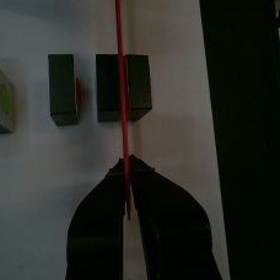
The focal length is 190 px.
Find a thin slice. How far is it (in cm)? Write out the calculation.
Position in the image: (64, 88)
Edges: (49, 90), (76, 89)
Apparent size = √((76 - 49)² + (90 - 89)²) = 27 px
True size ≈ 1.8 cm
Distance = focal length × true size / apparent size = 190 × 1.8 / 27 = 12.7 cm
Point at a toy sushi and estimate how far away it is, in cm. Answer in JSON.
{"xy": [108, 87], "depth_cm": 13.3}
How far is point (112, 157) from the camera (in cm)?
16.4
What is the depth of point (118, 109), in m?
0.13
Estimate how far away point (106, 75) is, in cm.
13.4
